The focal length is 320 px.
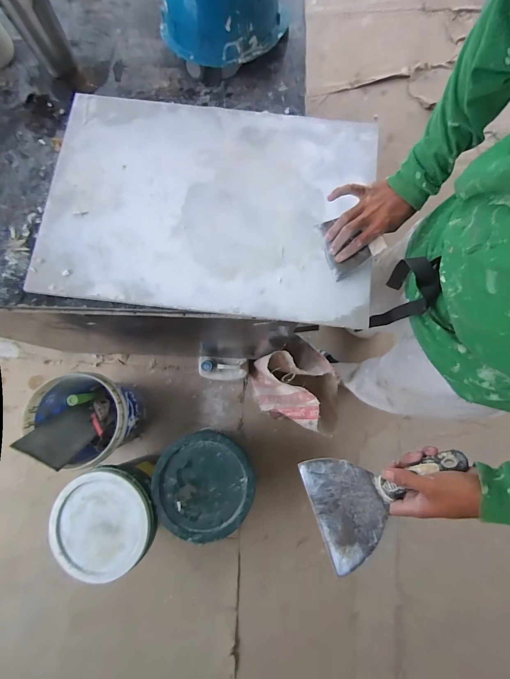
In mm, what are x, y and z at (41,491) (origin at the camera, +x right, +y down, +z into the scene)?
(-798, 568, 1177)

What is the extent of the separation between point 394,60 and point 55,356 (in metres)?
2.102

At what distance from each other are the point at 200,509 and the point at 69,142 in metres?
0.953

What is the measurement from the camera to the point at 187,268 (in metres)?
0.548

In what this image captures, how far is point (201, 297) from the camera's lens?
0.543 meters

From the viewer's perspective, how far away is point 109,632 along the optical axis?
112.2cm

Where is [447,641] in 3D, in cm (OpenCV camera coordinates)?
(74.9, 117.5, 122.5)

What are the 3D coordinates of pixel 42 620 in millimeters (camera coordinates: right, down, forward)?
(-729, 965, 1082)

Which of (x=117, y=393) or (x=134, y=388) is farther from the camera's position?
(x=134, y=388)

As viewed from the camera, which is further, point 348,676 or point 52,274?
point 348,676

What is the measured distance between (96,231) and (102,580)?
3.059ft

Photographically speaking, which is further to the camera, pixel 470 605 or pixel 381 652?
pixel 470 605

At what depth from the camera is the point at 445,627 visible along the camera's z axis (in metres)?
1.231

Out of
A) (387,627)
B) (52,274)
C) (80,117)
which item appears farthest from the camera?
(387,627)

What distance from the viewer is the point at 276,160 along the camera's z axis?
23.50 inches

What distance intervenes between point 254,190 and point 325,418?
766 millimetres

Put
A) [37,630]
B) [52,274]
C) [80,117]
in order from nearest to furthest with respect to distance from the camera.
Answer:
[52,274]
[80,117]
[37,630]

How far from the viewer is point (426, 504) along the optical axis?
372mm

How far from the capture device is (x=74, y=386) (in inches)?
45.38

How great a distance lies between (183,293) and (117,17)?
2.083 feet

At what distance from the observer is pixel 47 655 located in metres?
1.068

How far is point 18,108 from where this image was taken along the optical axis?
2.029 feet

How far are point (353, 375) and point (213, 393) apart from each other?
1.798ft
